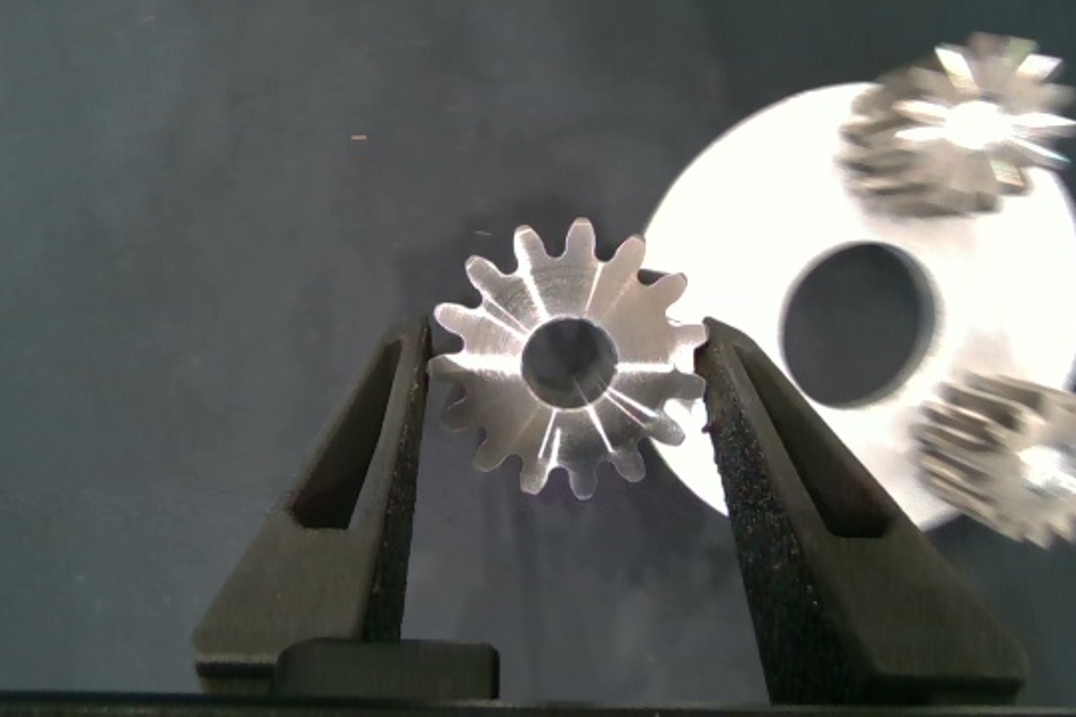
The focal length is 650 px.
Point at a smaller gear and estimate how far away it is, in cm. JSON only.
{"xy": [957, 122], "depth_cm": 17.2}
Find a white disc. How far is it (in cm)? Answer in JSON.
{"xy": [758, 216], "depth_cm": 19.2}
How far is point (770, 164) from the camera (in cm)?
19.0
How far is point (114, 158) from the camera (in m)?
0.18
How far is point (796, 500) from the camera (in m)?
0.08
